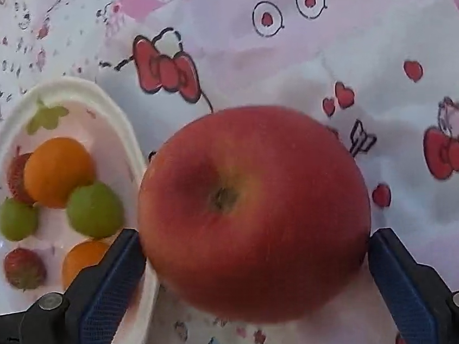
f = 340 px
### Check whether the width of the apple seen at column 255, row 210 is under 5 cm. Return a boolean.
False

